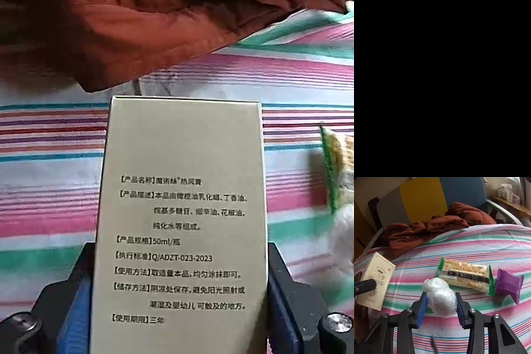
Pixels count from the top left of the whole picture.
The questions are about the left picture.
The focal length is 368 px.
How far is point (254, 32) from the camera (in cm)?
24.0
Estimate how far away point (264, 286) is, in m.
0.100
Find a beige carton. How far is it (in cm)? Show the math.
Pixel: (180, 251)
Edge pixels: (94, 251), (267, 257)
Size in pixels = sqrt((267 - 94)**2 + (257 - 251)**2) = 173 px
Real size ~ 5.0 cm
Depth = focal length * real size / size in pixels = 368 * 5.0 / 173 = 10.6 cm
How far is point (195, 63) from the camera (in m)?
0.234
